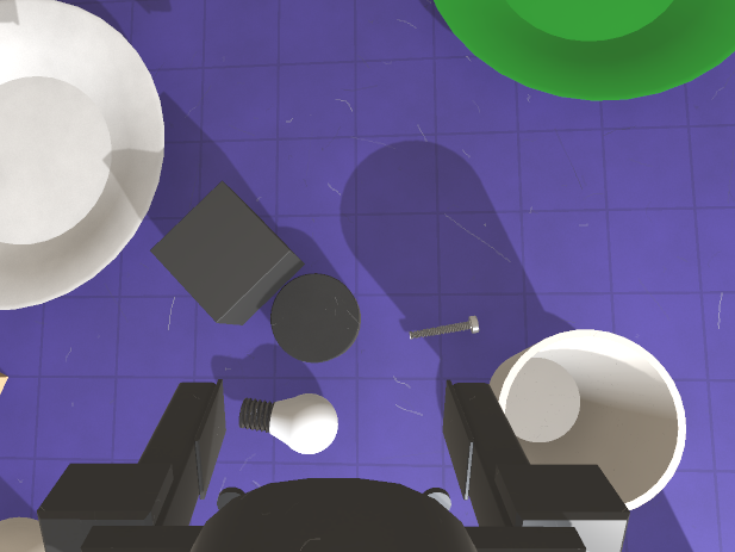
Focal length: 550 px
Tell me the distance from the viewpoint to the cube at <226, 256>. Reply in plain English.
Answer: The z-distance from the camera to the cube at <226, 256> is 10.6 inches.
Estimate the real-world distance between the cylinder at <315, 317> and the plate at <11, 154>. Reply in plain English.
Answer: The estimated distance from the plate at <11, 154> to the cylinder at <315, 317> is 8.6 inches.
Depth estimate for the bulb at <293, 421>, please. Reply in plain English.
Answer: The distance between the lens and the bulb at <293, 421> is 11.0 inches.
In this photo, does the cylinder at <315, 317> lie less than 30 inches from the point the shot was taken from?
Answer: yes
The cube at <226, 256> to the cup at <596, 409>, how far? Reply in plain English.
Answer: The distance of the cube at <226, 256> from the cup at <596, 409> is about 7.9 inches.
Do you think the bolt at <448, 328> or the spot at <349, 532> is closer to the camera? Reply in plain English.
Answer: The bolt at <448, 328> and the spot at <349, 532> differ in depth, and the closer of them is the spot at <349, 532>.
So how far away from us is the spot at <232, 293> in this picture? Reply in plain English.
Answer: The spot at <232, 293> lies at roughly 10.5 inches from the camera.
